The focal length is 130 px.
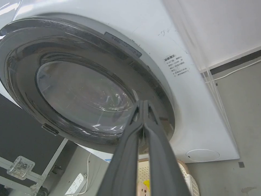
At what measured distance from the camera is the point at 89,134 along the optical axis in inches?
20.19

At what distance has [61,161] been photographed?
1385mm

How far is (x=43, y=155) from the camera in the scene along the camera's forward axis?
1.068 meters

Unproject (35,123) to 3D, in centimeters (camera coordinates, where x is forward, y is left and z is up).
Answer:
(109.0, 74.4, -20.4)

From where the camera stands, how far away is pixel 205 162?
0.522 meters

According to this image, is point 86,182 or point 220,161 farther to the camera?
point 86,182

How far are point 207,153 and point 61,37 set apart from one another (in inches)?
20.57

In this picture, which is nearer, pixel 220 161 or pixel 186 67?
pixel 186 67

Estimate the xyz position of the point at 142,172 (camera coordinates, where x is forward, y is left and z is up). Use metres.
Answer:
(0.574, -0.055, -0.321)

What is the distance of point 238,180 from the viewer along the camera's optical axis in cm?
41.8

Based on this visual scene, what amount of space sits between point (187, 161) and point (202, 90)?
381 mm

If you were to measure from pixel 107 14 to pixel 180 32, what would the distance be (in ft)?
0.394

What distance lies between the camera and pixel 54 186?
1163mm

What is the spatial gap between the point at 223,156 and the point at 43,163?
1198 millimetres

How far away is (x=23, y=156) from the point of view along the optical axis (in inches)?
37.71

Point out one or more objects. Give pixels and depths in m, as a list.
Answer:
- door (81, 89): 0.410 m

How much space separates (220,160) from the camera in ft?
1.531

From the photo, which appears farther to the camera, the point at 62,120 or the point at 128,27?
the point at 62,120
